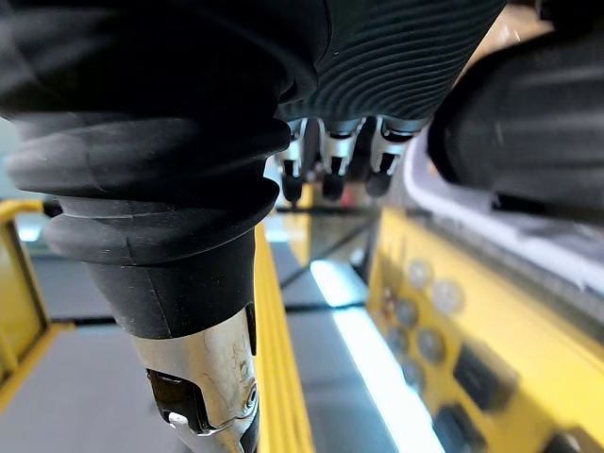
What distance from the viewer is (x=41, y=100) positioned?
4.3cm

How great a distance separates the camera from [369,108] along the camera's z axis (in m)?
0.088

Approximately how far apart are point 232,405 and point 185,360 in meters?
0.029

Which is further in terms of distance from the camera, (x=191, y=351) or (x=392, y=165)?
(x=392, y=165)

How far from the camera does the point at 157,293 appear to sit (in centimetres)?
7.0

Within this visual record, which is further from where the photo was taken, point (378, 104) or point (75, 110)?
point (378, 104)

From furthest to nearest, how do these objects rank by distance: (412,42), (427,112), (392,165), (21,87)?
(392,165), (427,112), (412,42), (21,87)

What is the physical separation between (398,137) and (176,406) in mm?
132

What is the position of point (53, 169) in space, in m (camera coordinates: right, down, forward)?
(-0.042, -0.012, 0.049)

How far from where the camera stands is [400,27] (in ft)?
0.202

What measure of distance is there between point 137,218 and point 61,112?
2.2cm

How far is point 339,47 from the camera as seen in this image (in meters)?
0.064

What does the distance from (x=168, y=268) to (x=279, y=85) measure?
0.048 metres

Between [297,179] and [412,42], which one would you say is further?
[297,179]

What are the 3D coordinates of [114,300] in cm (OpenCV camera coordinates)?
(-4.5, 1.6, 7.1)

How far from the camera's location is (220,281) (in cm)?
7.6

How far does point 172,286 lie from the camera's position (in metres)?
0.070

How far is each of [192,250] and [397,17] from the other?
2.63 inches

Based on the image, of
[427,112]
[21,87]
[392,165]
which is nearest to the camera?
[21,87]

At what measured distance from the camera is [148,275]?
0.220 ft

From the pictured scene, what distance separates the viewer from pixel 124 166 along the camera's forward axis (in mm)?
49

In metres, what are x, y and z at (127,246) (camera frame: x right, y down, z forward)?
(-0.035, 0.002, 0.060)

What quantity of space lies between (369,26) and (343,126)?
0.064m
